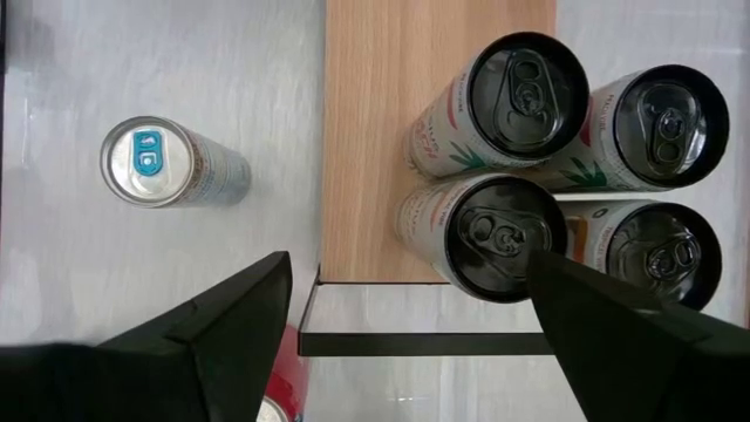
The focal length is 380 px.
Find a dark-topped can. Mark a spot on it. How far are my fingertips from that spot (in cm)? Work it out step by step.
Where the fingertips would meet: at (411, 275), depth: about 10.9 cm
Dark-topped can: at (649, 145), depth: about 16.7 cm
Forward = object depth - fingertip depth = 16.7 - 10.9 = 5.8 cm
Right of the fingertips: about 11.2 cm
Down from the fingertips: about -4.7 cm
Straight-line distance = sqrt(forward^2 + right^2 + down^2) = sqrt(5.8^2 + 11.2^2 + (-4.7)^2) = 13.5 cm
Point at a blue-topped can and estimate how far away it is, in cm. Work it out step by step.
Position in the image: (168, 169)
Opposite edges: (174, 122), (174, 205)
Span in the image = 205 - 122 = 83 px
True span: about 4.7 cm
Distance = focal length * true span / span in the image = 380 * 4.7 / 83 = 21.5 cm
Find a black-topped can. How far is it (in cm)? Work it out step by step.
Position in the image: (504, 117)
Opposite edges: (457, 76), (542, 160)
Span in the image = sqrt((542 - 457)^2 + (160 - 76)^2) = 120 px
True span: about 5.1 cm
Distance = focal length * true span / span in the image = 380 * 5.1 / 120 = 16.1 cm
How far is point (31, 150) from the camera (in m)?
0.33
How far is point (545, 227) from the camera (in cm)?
16.2
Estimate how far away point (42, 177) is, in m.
0.33
